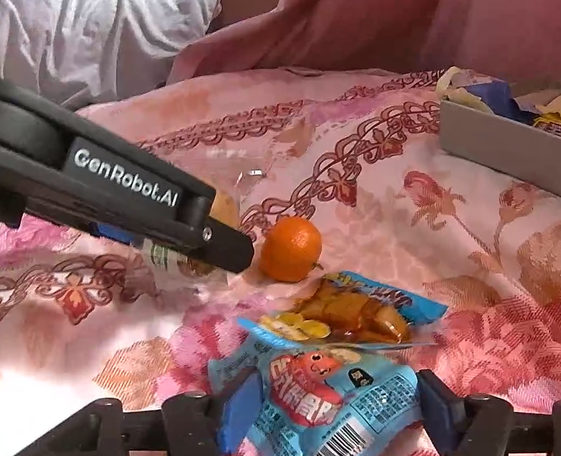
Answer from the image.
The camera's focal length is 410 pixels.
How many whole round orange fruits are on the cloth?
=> Just one
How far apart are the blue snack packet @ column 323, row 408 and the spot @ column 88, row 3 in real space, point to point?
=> 0.620 m
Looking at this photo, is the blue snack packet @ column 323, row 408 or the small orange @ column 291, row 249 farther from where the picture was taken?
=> The small orange
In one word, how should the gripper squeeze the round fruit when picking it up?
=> Gently
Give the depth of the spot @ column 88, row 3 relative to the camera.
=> 0.490 m
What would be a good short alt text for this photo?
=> A gripper holds a blue snack packet above a pink floral cloth, with a small fruit and other packaged snacks nearby.
